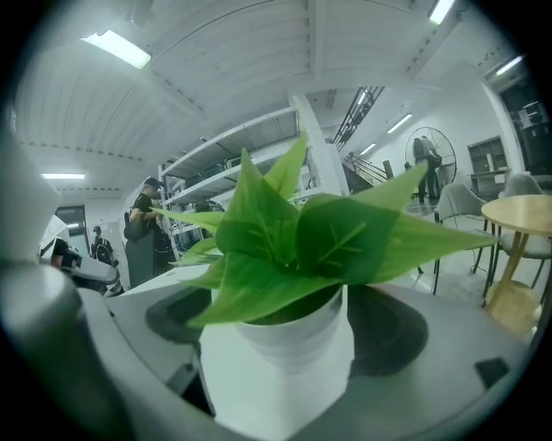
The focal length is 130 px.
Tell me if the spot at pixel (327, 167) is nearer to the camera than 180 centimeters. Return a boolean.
true
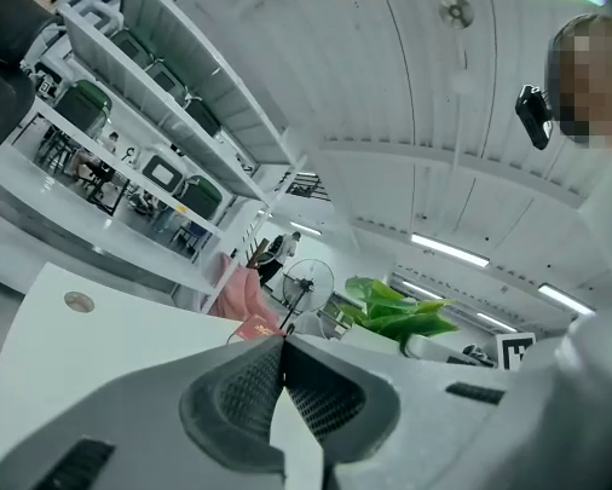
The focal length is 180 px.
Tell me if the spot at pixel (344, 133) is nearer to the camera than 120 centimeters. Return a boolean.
false
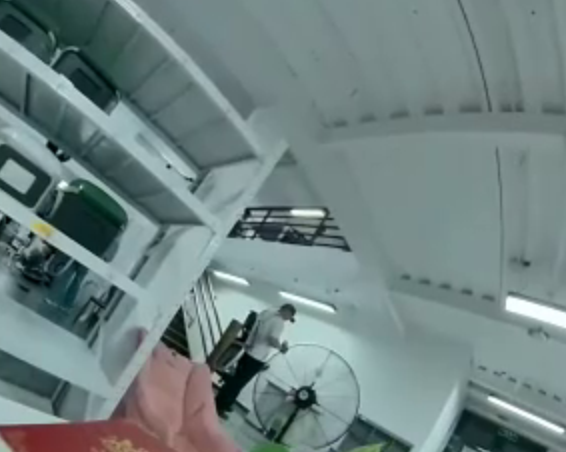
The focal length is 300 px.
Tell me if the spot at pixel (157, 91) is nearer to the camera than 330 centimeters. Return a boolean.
true
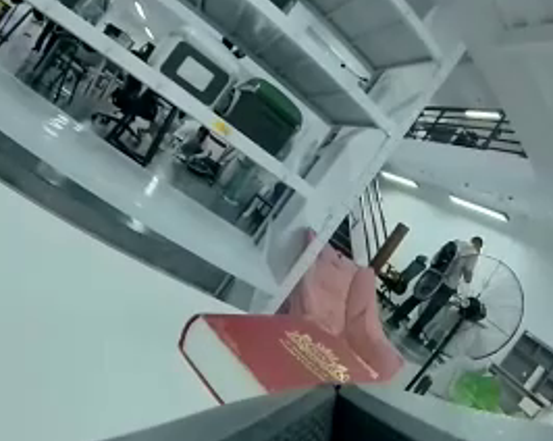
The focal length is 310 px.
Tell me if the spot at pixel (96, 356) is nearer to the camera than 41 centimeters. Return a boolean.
true
